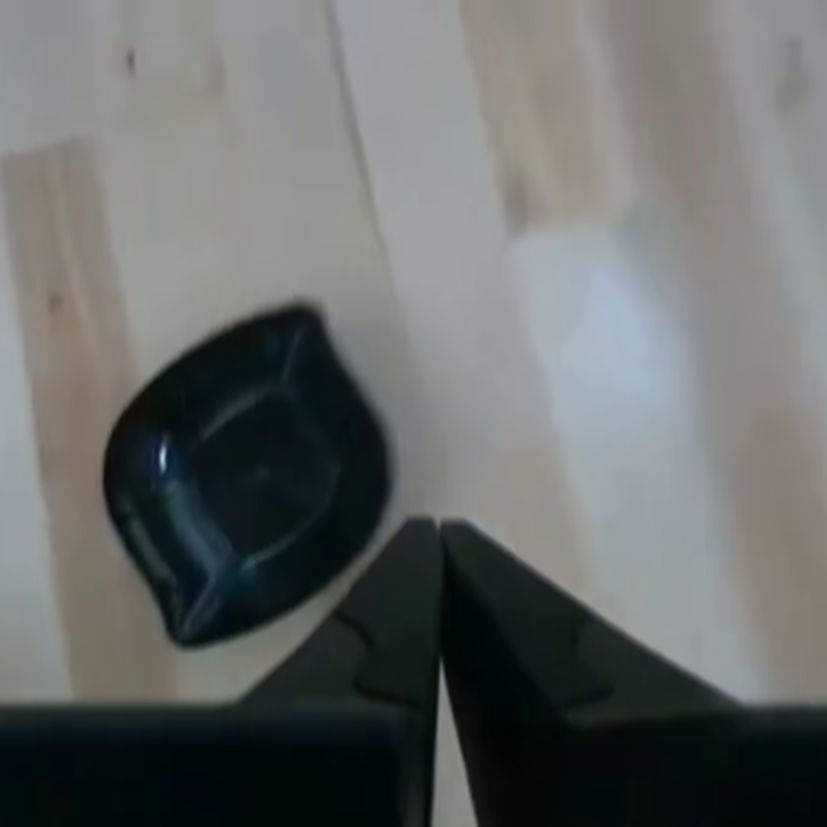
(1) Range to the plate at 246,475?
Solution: 23.3 cm
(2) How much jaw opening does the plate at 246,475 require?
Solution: 8.9 cm
